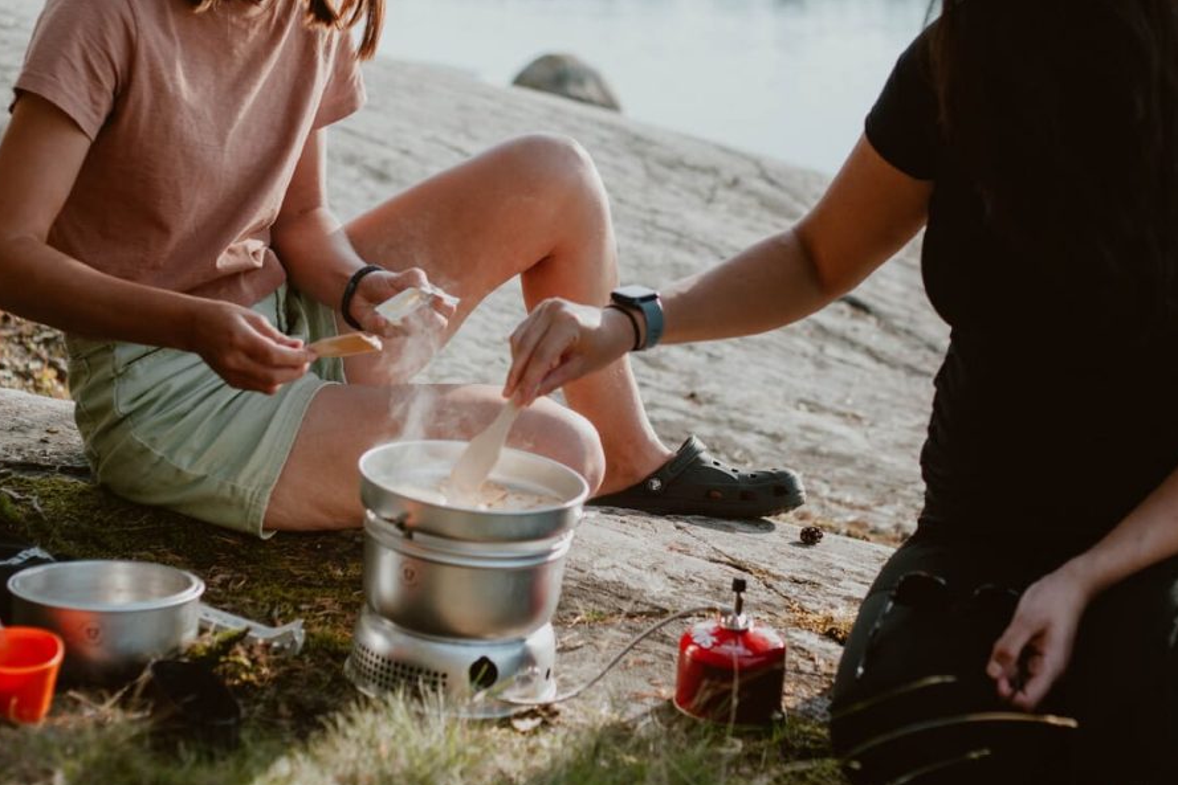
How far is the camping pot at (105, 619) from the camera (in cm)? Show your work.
Endpoints: (10, 617), (200, 617)
Actual size ~ 29.6 cm
Size in pixels = 200 - 10 = 190 px
Focal length ~ 1830 px
Depth = focal length * actual size / size in pixels = 1830 * 29.6 / 190 = 285.1 cm
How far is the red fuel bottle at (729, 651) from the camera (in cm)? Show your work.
Endpoints: (738, 577), (737, 725)
Actual size ~ 24.5 cm
Size in pixels = sqrt((738 - 737)**2 + (725 - 577)**2) = 148 px
Depth = focal length * actual size / size in pixels = 1830 * 24.5 / 148 = 302.9 cm
